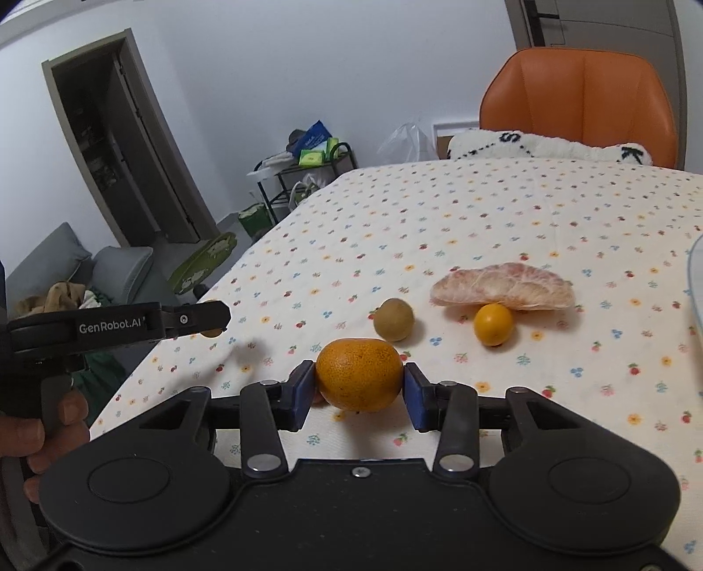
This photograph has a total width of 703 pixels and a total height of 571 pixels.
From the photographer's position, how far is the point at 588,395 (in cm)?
13.6

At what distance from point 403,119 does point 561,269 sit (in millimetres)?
1627

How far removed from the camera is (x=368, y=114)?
5.343 ft

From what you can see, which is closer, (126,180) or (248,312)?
(248,312)

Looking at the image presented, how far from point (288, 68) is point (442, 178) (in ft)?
5.742

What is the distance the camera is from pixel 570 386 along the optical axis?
0.144 meters

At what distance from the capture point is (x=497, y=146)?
0.611 meters

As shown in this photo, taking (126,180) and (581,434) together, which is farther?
(126,180)

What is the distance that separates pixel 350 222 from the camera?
0.363 meters

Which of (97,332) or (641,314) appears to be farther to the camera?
(641,314)

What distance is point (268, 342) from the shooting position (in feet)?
0.800

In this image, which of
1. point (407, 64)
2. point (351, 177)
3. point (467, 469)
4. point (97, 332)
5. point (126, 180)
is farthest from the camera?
point (126, 180)

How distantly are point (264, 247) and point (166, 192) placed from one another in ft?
8.757

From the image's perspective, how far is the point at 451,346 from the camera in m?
0.193

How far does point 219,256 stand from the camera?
2249mm

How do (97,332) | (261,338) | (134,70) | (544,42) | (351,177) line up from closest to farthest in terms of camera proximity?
1. (97,332)
2. (261,338)
3. (351,177)
4. (544,42)
5. (134,70)

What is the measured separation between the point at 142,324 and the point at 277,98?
2067 millimetres

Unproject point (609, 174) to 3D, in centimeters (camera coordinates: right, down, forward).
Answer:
(30.2, -14.2, 29.8)

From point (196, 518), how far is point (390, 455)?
0.129 meters

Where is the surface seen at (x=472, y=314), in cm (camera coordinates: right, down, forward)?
(7.2, 1.6, 20.7)

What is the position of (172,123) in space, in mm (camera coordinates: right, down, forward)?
(-1490, -1315, 2019)

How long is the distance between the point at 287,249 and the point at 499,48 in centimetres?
148.7

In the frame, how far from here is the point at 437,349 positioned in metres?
0.194
